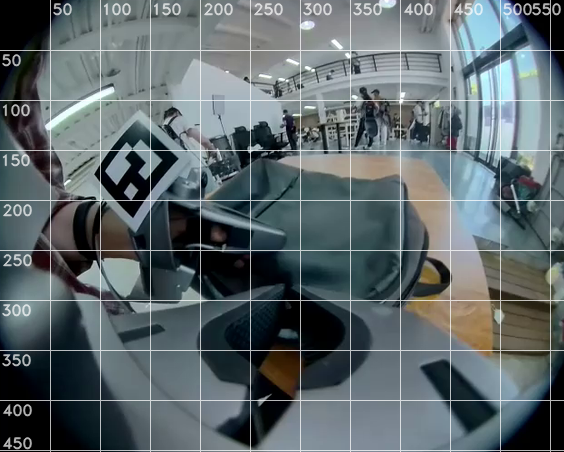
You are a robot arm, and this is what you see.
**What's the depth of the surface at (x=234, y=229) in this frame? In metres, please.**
0.129

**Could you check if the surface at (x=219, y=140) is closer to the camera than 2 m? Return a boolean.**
False

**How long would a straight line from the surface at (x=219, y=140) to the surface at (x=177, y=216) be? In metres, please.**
3.527

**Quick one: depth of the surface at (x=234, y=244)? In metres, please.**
0.132

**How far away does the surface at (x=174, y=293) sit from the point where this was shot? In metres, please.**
0.121

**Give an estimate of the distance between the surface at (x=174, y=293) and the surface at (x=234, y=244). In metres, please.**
0.092

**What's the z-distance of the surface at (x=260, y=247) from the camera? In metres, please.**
0.150

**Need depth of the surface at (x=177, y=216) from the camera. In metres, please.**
0.115

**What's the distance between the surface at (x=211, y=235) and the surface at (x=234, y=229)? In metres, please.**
0.025

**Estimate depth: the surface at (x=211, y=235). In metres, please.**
0.127

